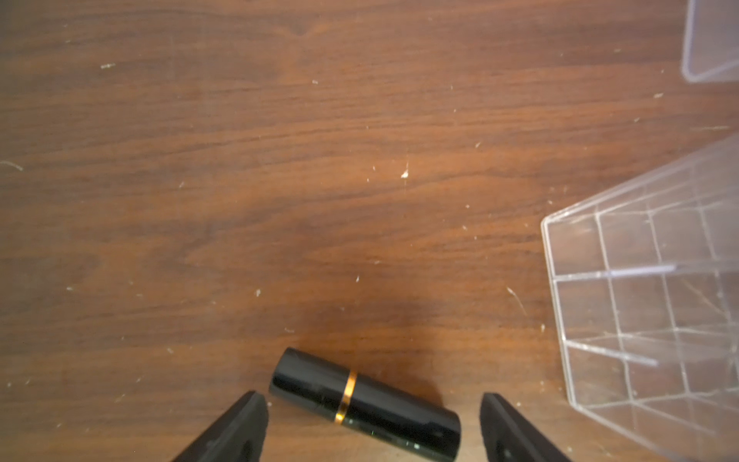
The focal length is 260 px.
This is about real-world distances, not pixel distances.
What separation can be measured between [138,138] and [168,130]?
0.049ft

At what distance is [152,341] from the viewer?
120 millimetres

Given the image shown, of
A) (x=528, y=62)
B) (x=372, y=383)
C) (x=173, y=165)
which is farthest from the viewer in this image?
(x=528, y=62)

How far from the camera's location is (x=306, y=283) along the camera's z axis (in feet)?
0.42

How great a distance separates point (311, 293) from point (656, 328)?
176 mm

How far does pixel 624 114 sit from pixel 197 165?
24.0 centimetres

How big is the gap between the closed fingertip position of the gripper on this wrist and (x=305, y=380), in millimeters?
30

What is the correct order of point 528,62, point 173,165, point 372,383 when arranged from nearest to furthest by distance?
point 372,383, point 173,165, point 528,62

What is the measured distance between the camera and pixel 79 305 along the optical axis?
0.397ft

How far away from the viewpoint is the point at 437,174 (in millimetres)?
141

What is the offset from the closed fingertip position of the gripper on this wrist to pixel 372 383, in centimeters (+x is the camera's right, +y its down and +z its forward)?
(0.1, 0.4, 1.8)

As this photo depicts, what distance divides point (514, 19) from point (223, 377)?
0.805 feet

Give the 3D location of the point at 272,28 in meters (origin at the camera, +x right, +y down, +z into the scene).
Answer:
(-0.056, -0.119, 0.149)

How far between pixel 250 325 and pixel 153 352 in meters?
0.04

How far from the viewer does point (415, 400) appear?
0.374 ft

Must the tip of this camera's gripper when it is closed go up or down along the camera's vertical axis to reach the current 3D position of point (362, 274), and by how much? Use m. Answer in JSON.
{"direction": "up", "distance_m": 0.039}

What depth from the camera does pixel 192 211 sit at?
5.13 inches

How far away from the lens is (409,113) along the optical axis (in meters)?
0.15

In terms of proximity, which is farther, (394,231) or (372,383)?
(394,231)

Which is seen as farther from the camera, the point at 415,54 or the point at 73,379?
the point at 415,54

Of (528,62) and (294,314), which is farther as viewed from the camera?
(528,62)

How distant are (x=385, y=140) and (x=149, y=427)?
0.17 m

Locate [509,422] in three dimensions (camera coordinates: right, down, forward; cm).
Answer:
(4.1, 4.6, 7.5)

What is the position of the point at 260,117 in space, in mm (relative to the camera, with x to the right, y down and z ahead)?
(-59, -68, 140)

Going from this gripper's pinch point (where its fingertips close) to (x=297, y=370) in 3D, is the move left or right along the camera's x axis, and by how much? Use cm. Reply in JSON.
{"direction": "left", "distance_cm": 3.1}

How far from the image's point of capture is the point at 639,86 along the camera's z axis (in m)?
0.15

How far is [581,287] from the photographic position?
13.4 centimetres
